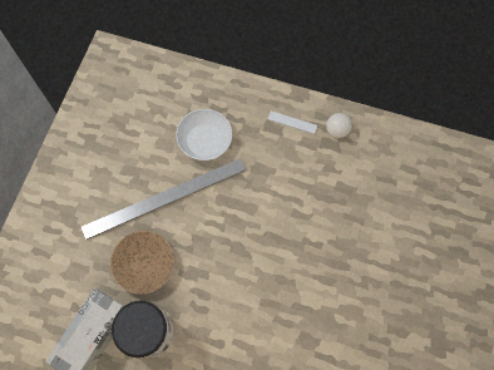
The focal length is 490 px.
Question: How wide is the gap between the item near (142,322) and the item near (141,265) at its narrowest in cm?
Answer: 1.8 centimeters

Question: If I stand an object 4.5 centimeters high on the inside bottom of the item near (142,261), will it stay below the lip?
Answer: no

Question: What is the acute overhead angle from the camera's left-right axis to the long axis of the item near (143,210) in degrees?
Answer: 26 deg

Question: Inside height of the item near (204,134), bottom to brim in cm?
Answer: 2.5 centimeters

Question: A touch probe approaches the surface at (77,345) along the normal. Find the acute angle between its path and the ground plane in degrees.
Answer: 90 deg

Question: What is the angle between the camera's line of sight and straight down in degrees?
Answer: 19 deg

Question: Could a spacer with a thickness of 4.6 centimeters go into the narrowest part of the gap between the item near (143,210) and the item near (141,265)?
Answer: no

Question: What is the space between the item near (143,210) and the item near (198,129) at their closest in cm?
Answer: 1.8 centimeters

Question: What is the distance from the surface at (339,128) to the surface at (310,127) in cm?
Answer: 5.5 centimeters

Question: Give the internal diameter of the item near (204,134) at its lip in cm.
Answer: 9.2 centimeters

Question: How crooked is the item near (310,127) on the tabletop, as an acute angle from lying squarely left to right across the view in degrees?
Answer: 18 deg

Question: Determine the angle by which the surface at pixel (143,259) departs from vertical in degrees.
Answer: 89 deg

